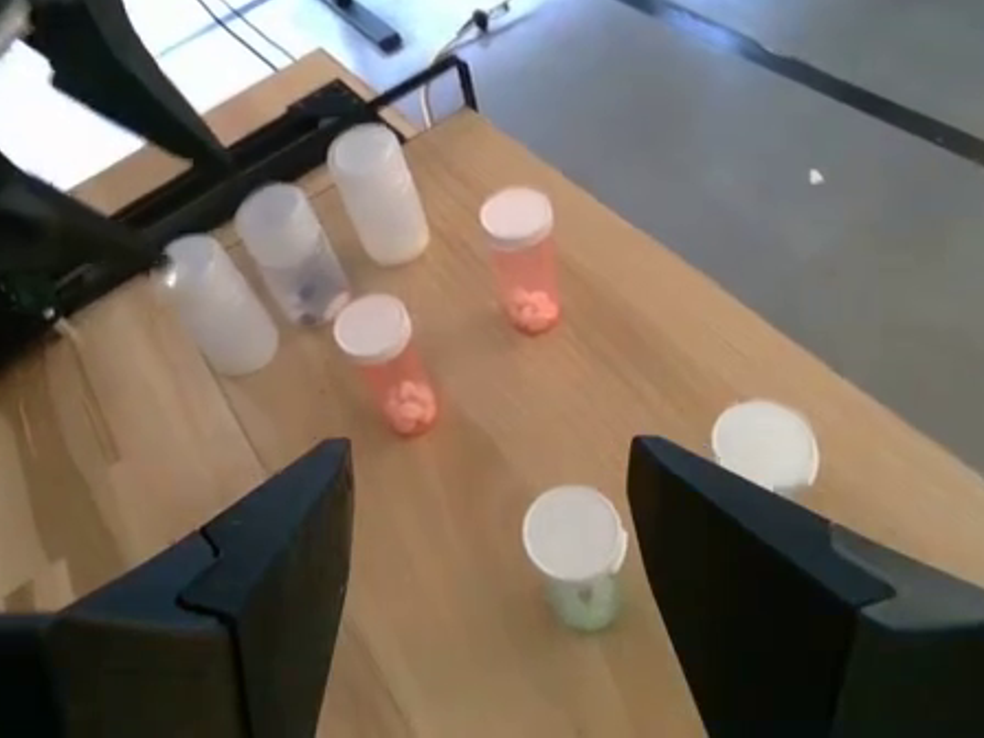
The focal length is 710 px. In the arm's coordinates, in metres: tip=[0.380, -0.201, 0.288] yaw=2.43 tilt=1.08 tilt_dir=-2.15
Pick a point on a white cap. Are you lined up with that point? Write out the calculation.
White cap: pixel (765, 442)
Where the gripper would land if it went straight down: (581, 704)
Error right in the picture ≈ 0.059 m
Error up in the picture ≈ 0.045 m
Picture right, in the arm's axes = (cos(yaw), sin(yaw)) = (cos(2.43), sin(2.43)) = (-0.757, 0.653)
Picture up, in the arm's axes = (-sin(yaw), cos(yaw)) = (-0.653, -0.757)
Move = error right × picture right + error up × picture up = 0.059 × (-0.757, 0.653) + 0.045 × (-0.653, -0.757) = (-0.074, 0.004) m
Goal = tip + move = (0.380, -0.201) + (-0.074, 0.004) = (0.306, -0.197) m
Distance to move = √((-0.074)² + 0.004²) = 0.074 m
Lined up (within 0.02 m)? 0.074 ≥ 0.02, so no
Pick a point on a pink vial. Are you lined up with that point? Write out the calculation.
Pink vial: pixel (370, 323)
Where the gripper would land if it went straight down: (581, 704)
Error right in the picture ≈ -0.054 m
Error up in the picture ≈ 0.108 m
Picture right, in the arm's axes = (cos(yaw), sin(yaw)) = (cos(2.43), sin(2.43)) = (-0.757, 0.653)
Picture up, in the arm's axes = (-sin(yaw), cos(yaw)) = (-0.653, -0.757)
Move = error right × picture right + error up × picture up = -0.054 × (-0.757, 0.653) + 0.108 × (-0.653, -0.757) = (-0.030, -0.117) m
Goal = tip + move = (0.380, -0.201) + (-0.030, -0.117) = (0.350, -0.318) m
Distance to move = √((-0.030)² + (-0.117)²) = 0.121 m
Lined up (within 0.02 m)? 0.121 ≥ 0.02, so no
